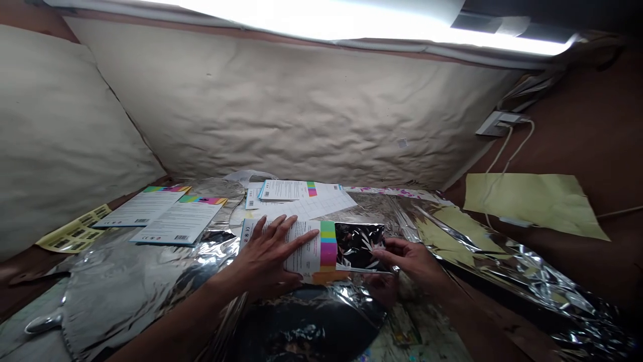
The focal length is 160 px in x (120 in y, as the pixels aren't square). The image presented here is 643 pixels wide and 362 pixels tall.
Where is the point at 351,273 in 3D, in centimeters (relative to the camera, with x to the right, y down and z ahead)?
(9.4, 31.2, 39.8)

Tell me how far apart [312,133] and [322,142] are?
5.1 cm

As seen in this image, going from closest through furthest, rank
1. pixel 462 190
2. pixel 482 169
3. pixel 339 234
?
pixel 339 234, pixel 482 169, pixel 462 190

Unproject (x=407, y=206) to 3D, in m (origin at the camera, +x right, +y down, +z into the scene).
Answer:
(0.362, 0.130, 0.610)

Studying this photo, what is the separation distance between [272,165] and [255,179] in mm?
120

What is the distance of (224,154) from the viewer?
569mm

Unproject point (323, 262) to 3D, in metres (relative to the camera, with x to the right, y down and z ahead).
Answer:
(0.024, 0.274, 0.397)

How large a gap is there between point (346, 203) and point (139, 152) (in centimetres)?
71.0

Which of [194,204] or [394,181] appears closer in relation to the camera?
[194,204]

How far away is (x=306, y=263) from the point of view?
0.310 metres

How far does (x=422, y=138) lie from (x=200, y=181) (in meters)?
0.840

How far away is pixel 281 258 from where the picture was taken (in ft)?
0.937

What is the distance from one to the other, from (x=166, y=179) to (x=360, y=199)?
77.5cm

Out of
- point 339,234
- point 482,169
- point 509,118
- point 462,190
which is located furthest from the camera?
point 462,190

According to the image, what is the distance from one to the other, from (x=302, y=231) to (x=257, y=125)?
42.9 cm

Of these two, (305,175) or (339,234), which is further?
(305,175)

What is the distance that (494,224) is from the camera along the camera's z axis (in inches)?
22.22

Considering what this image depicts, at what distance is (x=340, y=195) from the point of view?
2.021 feet

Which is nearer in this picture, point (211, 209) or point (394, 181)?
point (211, 209)

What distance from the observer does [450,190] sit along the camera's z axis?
71.5 centimetres

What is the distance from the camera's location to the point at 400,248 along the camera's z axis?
1.058 feet

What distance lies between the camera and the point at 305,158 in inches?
23.25

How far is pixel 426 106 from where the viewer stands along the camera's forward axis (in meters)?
0.454
